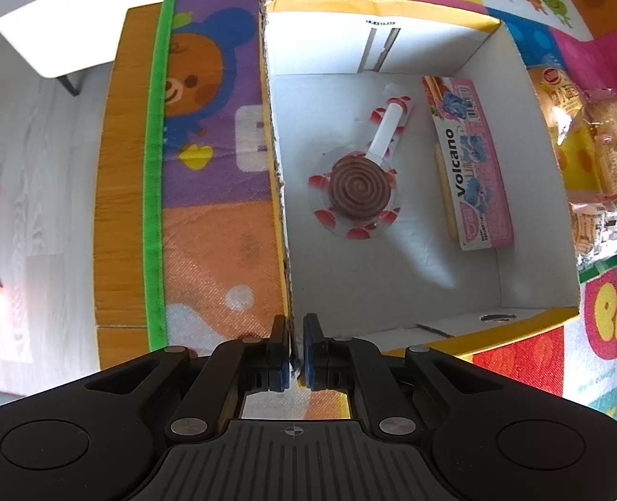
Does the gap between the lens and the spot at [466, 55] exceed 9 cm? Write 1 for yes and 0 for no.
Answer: 1
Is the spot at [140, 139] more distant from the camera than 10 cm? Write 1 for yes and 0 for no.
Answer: 1
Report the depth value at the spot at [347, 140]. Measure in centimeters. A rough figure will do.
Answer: ~22 cm
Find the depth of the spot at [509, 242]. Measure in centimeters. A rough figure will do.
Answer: ~21 cm
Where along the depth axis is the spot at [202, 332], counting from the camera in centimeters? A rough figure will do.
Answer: ~21 cm
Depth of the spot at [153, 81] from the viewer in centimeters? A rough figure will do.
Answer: ~22 cm
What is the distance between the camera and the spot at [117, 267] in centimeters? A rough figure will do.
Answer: ~21 cm
